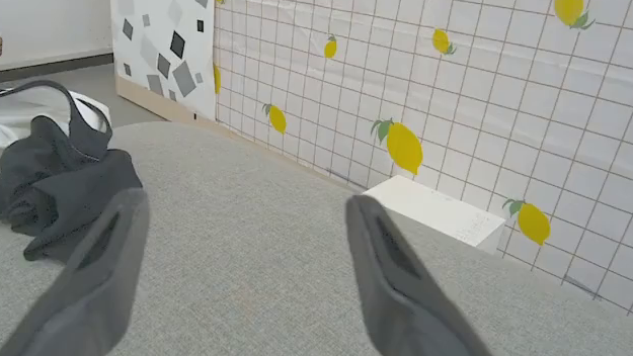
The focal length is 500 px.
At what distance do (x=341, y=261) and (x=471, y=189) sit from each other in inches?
24.76

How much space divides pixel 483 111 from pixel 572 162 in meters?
0.154

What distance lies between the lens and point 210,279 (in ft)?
1.139

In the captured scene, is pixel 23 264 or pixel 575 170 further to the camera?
pixel 575 170

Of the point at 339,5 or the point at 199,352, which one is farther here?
the point at 339,5

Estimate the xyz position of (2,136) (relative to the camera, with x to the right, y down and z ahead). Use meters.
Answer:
(-0.268, -0.035, 0.389)

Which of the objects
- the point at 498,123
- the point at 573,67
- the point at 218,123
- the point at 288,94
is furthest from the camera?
the point at 218,123

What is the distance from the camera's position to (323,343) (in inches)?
12.18

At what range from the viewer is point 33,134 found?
0.388m

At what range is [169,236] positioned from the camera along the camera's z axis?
389mm

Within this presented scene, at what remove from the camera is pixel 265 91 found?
3.970 feet

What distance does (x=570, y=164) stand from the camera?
0.845m

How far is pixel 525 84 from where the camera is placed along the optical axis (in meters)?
0.848

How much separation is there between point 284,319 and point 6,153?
0.260 metres

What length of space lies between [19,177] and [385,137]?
0.777 m

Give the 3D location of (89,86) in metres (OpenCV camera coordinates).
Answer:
(-0.834, -0.339, 1.733)

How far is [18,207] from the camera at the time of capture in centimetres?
36.7

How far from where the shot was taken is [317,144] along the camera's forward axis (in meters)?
1.162

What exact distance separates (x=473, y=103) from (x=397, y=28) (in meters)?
0.193

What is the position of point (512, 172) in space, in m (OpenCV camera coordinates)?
(0.324, -0.010, 0.904)

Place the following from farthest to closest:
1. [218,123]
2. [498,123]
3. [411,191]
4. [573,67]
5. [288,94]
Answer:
[218,123] > [288,94] > [411,191] > [498,123] > [573,67]

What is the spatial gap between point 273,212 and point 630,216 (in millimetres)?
621
